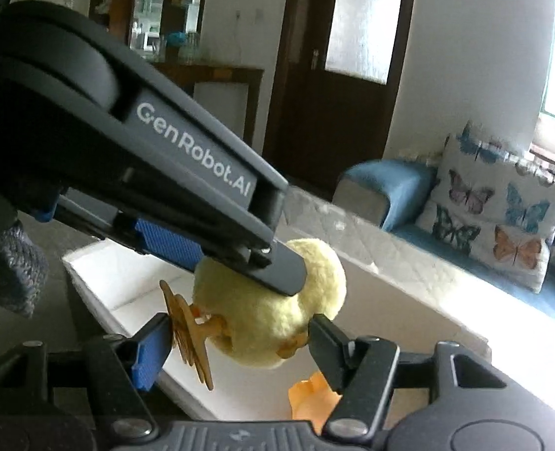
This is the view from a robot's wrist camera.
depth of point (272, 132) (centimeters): 248
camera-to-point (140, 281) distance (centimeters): 30
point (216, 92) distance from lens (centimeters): 263
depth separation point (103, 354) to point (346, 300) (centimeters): 25
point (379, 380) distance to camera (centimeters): 8
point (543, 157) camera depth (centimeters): 173
